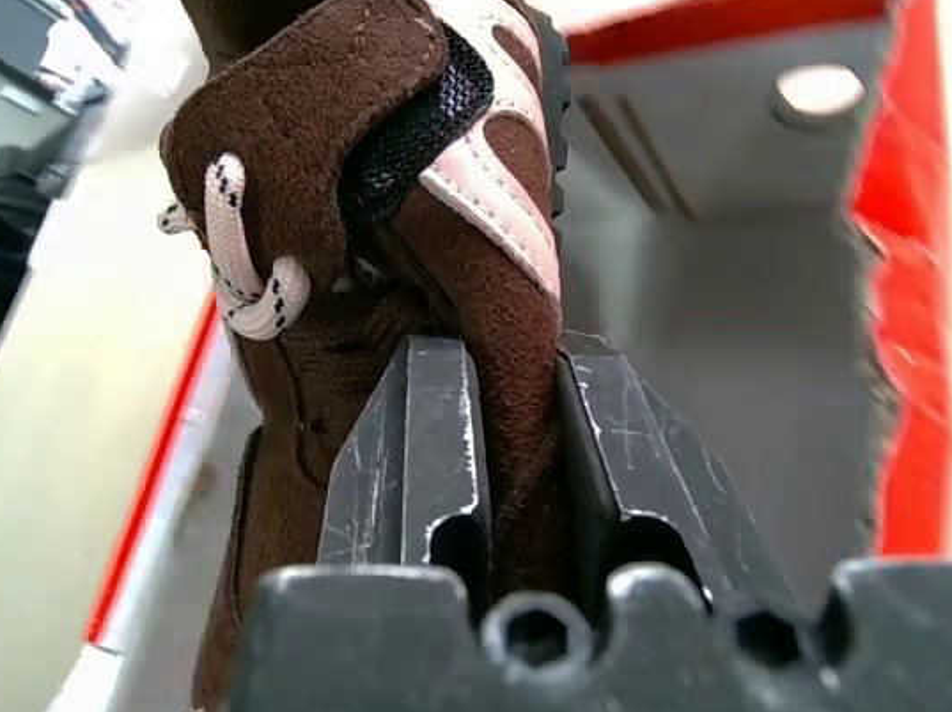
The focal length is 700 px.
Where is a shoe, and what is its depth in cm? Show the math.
Location: (351, 163)
Opposite edges: (225, 318), (560, 315)
Span in pixels = sqrt((560 - 225)^2 + (318 - 315)^2) = 335 px
Actual span ≈ 4.7 cm
Depth = focal length * actual span / span in pixels = 700 * 4.7 / 335 = 9.8 cm
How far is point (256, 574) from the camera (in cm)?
11.3
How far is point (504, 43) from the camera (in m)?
0.101
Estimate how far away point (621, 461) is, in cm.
6.6
